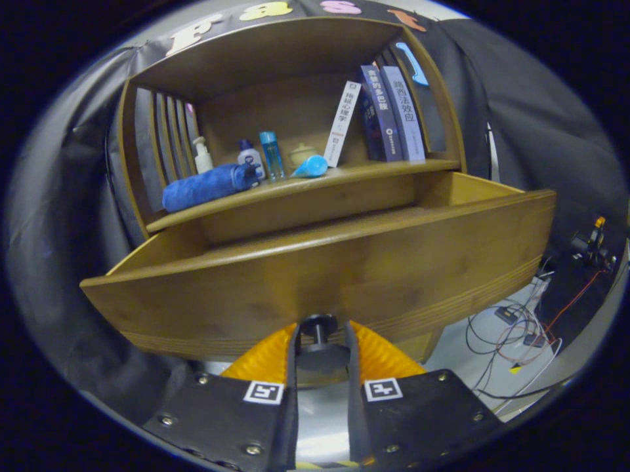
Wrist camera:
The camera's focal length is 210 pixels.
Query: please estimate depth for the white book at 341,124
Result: 407 mm
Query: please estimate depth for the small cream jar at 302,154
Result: 497 mm
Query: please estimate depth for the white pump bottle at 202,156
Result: 477 mm
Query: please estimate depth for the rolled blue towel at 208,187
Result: 328 mm
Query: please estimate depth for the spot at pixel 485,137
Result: 673 mm
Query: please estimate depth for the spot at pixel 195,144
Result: 466 mm
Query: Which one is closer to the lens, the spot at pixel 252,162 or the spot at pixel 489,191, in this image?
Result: The spot at pixel 489,191
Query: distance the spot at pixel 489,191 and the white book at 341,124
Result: 336 mm
